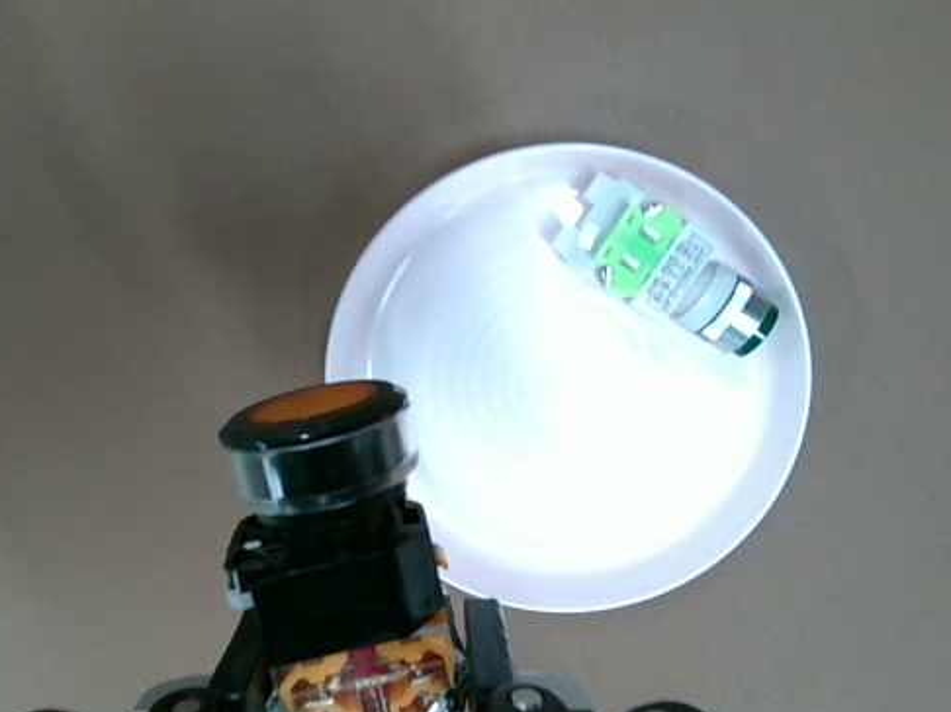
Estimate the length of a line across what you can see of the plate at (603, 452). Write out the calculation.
True size ~ 18.5 cm
Edges: (465, 167), (702, 572)
Apparent size = sqrt((702 - 465)**2 + (572 - 167)**2) = 469 px
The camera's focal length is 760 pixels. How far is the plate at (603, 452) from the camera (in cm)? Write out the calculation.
Distance from the camera = focal length * true size / apparent size = 760 * 18.5 / 469 = 30.0 cm
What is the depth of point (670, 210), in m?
0.27
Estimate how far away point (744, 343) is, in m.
0.27
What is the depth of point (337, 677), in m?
0.13
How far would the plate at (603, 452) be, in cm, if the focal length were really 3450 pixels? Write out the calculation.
Distance from the camera = focal length * true size / apparent size = 3450 * 18.5 / 469 = 136.1 cm
